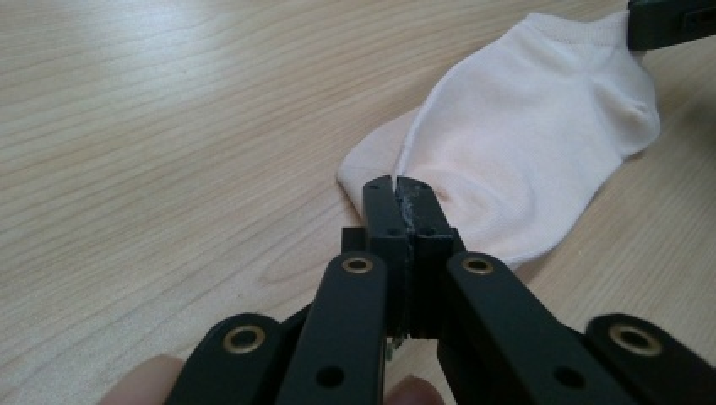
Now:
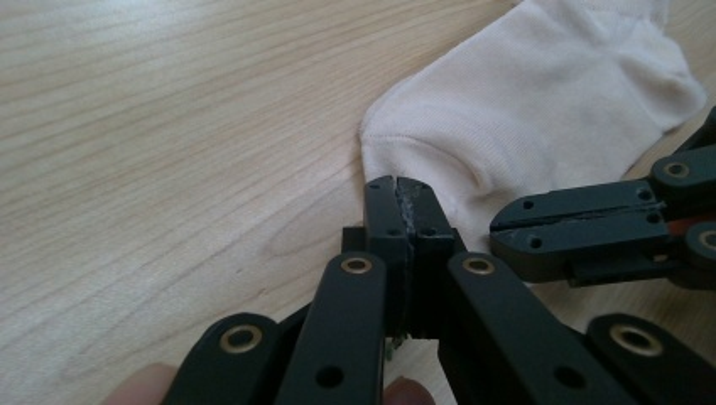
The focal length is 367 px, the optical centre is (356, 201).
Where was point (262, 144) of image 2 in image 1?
[260, 191]
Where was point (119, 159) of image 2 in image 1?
[146, 208]
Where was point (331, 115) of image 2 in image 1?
[319, 165]
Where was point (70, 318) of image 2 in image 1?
[107, 333]
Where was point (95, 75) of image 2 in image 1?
[130, 142]
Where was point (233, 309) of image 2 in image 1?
hidden
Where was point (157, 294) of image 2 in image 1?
[174, 315]
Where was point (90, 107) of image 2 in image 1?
[125, 168]
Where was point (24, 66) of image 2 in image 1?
[78, 139]
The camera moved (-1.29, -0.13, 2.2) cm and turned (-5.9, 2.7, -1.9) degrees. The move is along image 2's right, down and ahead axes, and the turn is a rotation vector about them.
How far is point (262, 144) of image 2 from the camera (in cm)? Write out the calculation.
Match in image 1: (260, 191)
Lens distortion: small
With the camera's turn undone = (260, 191) rotated by (5.9, -2.7, 1.9) degrees = (241, 149)
Disparity in x = 241 - 262 = -21 px
Pixels from centre = 241 - 356 = -115 px
Depth = (focal length × move right - pixels from centre × move ahead) / disparity = (367 × (-1.29) - (-115) × 2.2) / (-21) = (-473.43 - (-253)) / (-21) = -220.43 / (-21) = 10.5 cm
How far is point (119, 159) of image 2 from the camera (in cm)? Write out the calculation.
Match in image 1: (146, 208)
Lens distortion: small
With the camera's turn undone = (146, 208) rotated by (5.9, -2.7, 1.9) degrees = (122, 162)
Disparity in x = 122 - 119 = 3 px, too small to triangulate
Estimated depth ≈ 9.7 cm
